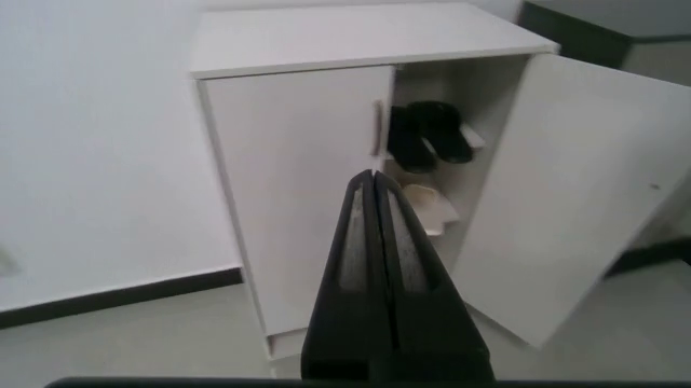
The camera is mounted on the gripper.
(1) I want to know how far the closed door seen at (297, 184) is from the camera. I need it in inches. Answer in JSON.
Solution: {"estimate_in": 22.1}
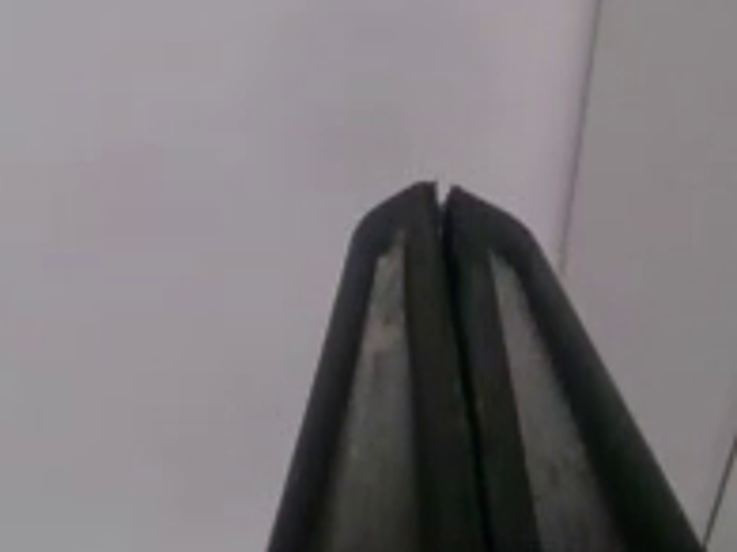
(2) I want to know how far pixel (247, 209) is from the camera. I need it in inches. Answer in JSON.
Solution: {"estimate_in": 30.9}
